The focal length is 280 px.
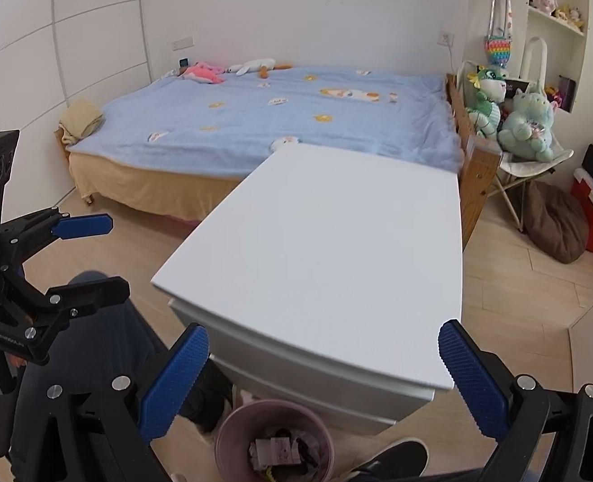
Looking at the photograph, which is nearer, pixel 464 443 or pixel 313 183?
pixel 313 183

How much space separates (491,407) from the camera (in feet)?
0.180

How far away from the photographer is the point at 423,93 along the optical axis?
107.0 cm

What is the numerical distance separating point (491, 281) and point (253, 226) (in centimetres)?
89.8

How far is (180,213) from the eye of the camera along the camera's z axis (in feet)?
3.051

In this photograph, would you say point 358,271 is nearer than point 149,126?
Yes

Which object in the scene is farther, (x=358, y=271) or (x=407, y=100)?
(x=407, y=100)

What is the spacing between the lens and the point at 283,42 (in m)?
1.417

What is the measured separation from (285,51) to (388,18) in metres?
0.673

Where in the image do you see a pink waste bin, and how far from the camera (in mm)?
(275,448), 487 mm

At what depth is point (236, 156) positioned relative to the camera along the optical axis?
0.683 metres

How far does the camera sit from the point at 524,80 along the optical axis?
825 mm

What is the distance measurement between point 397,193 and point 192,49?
212.1 cm

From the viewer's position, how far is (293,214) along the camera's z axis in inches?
14.78

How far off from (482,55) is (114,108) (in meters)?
1.965

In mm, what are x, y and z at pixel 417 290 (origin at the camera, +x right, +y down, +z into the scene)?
(127, 52, 269)

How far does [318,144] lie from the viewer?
0.642 m

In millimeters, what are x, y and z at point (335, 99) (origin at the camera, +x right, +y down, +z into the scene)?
(154, -595, 1047)

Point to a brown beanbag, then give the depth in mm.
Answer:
(555, 222), 870 mm
